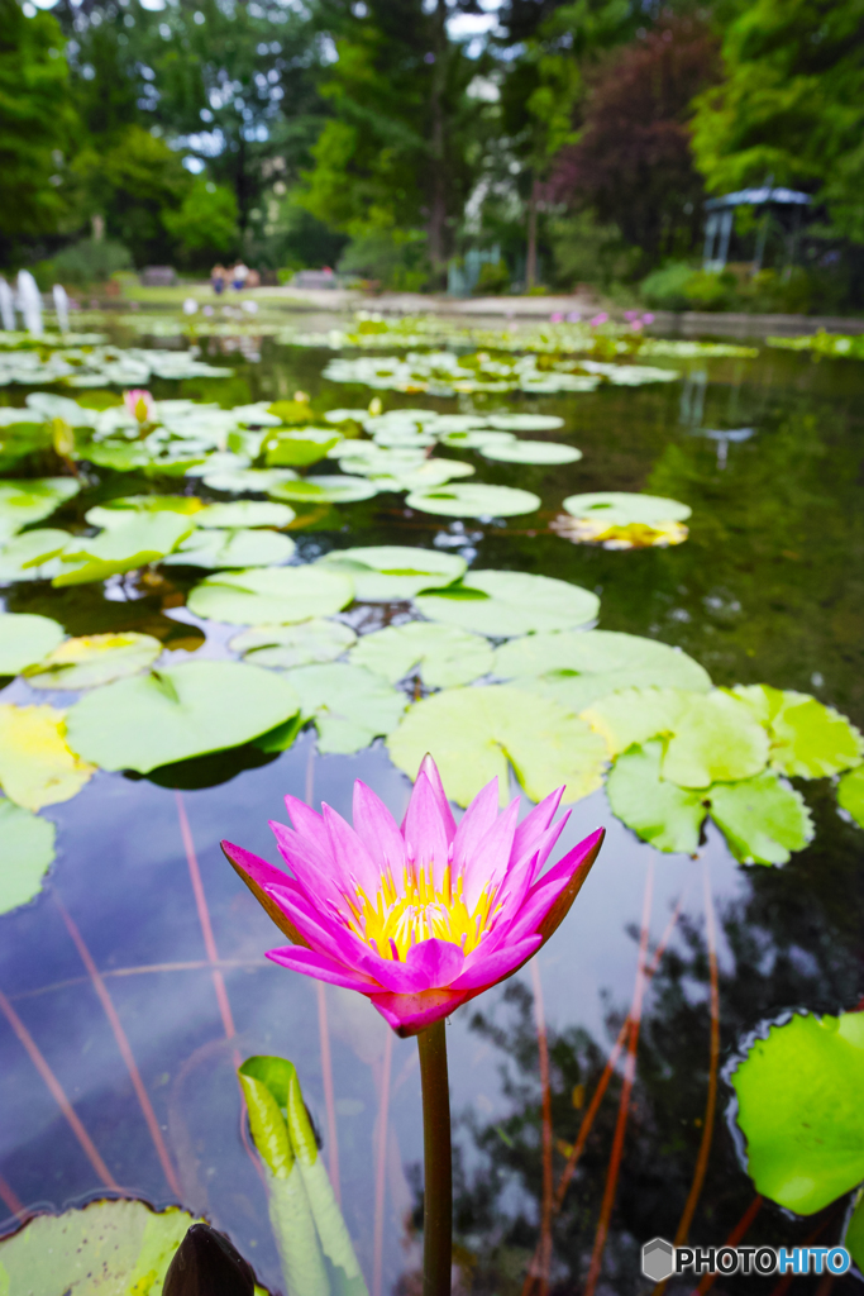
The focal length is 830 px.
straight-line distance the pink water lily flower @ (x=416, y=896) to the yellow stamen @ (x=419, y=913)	1.9 cm
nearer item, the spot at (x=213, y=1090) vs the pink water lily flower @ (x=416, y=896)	the pink water lily flower @ (x=416, y=896)
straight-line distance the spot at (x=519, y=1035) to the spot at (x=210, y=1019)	14.5 cm
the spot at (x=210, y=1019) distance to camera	38.5 cm
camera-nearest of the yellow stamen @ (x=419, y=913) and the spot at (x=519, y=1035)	the yellow stamen @ (x=419, y=913)
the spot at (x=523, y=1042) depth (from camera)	38.6 cm
